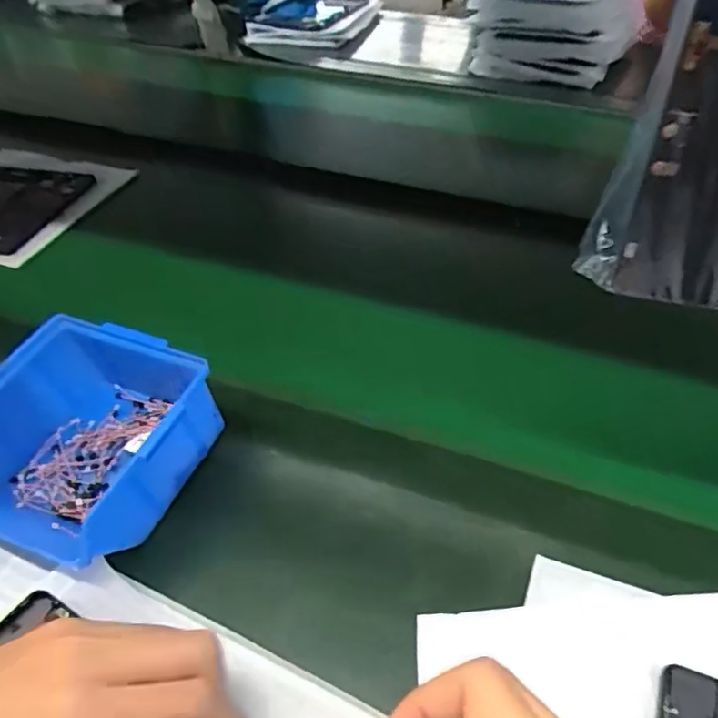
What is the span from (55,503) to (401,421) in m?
0.229

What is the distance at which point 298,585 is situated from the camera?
324mm

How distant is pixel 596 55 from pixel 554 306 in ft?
1.711

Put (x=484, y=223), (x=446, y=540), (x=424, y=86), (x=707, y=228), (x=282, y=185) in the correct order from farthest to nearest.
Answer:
(x=424, y=86)
(x=282, y=185)
(x=484, y=223)
(x=446, y=540)
(x=707, y=228)

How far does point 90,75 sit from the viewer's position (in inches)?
43.33

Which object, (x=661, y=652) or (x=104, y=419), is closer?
(x=661, y=652)

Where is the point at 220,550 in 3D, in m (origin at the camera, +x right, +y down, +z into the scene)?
(-0.081, 0.115, 0.343)

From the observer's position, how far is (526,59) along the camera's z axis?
90.0cm

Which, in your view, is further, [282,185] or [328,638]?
[282,185]

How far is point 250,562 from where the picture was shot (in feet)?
1.098

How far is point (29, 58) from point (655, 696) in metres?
1.423

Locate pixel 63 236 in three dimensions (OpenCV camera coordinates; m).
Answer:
(-0.287, -0.118, 0.602)

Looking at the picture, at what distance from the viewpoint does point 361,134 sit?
0.874 m

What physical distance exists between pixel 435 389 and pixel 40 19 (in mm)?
1230

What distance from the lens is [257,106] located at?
0.860 meters

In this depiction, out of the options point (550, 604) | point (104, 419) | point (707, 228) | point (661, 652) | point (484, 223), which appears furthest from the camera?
point (484, 223)

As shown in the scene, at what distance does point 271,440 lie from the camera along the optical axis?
40.6 cm

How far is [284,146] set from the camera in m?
0.927

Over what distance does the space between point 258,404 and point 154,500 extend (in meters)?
0.103

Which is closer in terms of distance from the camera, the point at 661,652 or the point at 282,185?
the point at 661,652

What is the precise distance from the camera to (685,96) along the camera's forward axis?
191 mm

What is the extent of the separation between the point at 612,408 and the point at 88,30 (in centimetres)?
122.0

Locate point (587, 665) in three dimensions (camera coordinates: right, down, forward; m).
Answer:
(0.117, 0.157, 0.273)
